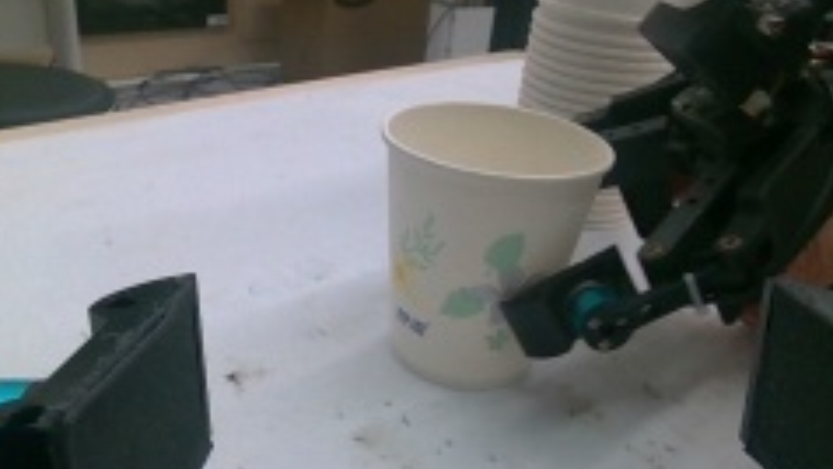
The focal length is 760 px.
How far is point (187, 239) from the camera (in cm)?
33.4
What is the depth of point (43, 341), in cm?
26.1
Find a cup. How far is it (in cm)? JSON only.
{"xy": [477, 197], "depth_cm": 21.6}
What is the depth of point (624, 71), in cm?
34.3
